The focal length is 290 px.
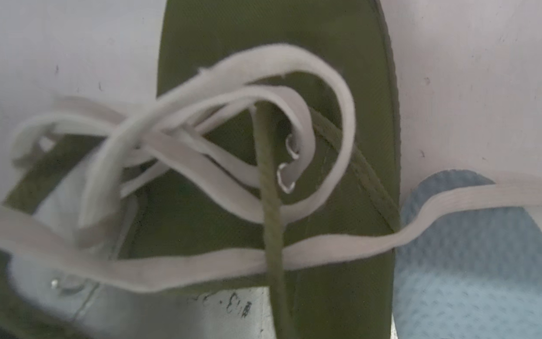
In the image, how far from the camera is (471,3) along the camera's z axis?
0.410 ft

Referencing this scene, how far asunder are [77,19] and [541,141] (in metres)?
0.260

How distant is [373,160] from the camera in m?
0.116

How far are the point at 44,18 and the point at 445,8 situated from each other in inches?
9.12

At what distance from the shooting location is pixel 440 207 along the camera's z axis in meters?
0.123

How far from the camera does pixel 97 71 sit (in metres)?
0.198

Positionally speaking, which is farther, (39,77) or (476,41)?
(39,77)

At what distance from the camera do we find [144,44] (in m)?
0.186

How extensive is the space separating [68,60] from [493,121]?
0.241m

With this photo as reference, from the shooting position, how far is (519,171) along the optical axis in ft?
0.384

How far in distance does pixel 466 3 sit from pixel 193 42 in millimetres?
125

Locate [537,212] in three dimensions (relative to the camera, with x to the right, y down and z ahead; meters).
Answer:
(0.122, 0.018, 0.113)

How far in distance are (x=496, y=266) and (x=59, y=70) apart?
0.266m

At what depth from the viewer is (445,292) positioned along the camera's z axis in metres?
0.126

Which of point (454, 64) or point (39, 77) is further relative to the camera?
point (39, 77)

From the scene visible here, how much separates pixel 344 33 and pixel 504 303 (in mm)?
135

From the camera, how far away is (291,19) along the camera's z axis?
0.403 ft

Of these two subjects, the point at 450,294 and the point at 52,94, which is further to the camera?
the point at 52,94

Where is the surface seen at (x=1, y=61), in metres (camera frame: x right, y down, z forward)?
(-0.167, -0.063, 0.224)

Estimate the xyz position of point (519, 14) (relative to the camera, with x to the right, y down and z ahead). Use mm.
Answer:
(112, -66, 118)

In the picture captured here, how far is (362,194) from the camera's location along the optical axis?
0.375 feet
